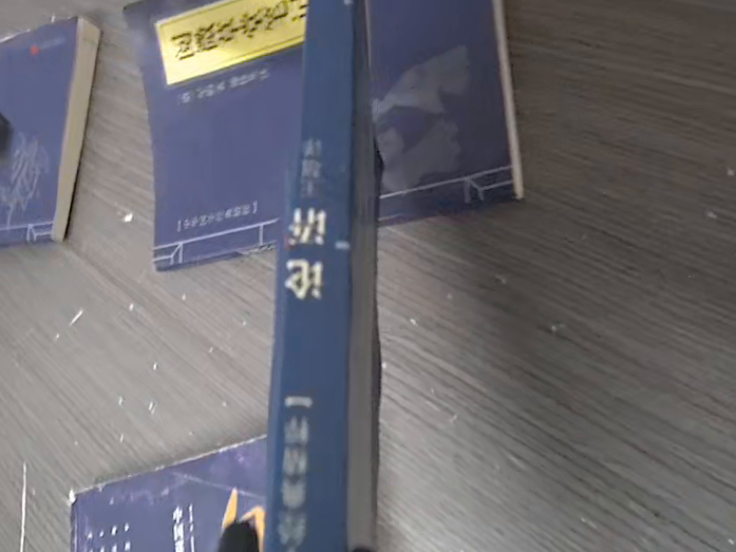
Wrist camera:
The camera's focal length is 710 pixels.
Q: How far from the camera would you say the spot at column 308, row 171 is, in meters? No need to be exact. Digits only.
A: 0.11
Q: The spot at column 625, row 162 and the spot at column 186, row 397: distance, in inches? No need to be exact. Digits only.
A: 8
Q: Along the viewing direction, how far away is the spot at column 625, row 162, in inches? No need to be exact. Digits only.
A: 10
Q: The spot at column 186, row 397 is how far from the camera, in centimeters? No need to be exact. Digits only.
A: 33
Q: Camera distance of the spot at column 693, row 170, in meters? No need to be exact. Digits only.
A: 0.24
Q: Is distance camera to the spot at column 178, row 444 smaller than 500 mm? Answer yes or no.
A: yes
